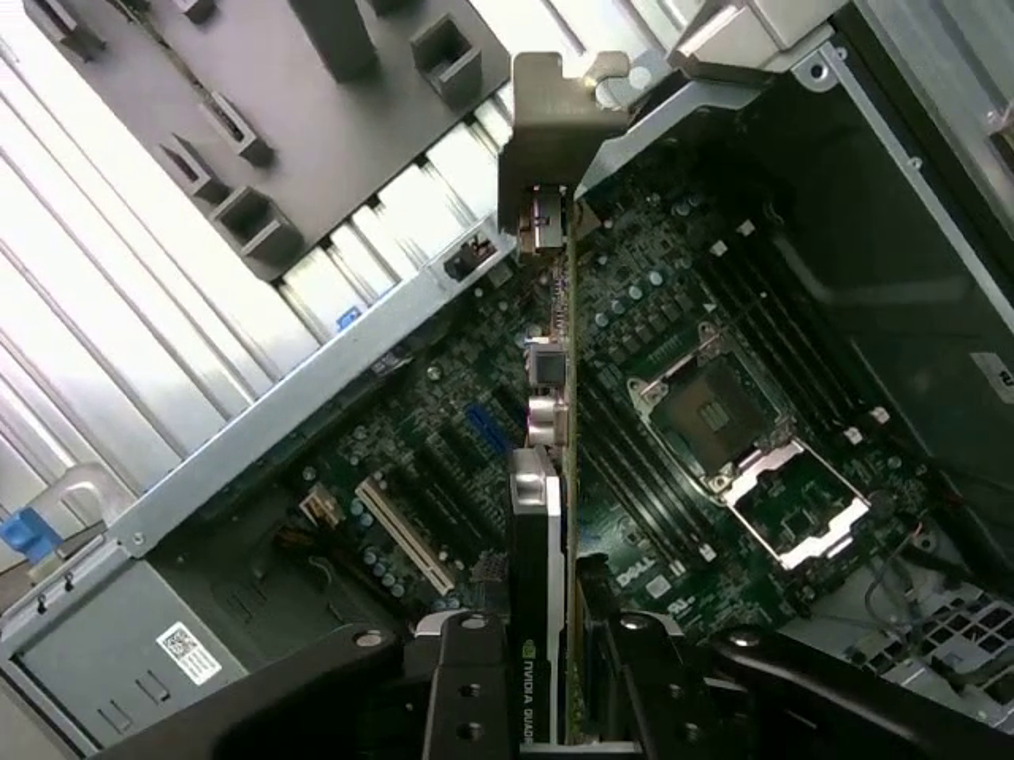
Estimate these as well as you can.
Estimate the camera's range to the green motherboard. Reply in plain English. Measured from the camera, the green motherboard is 38.6 cm away.
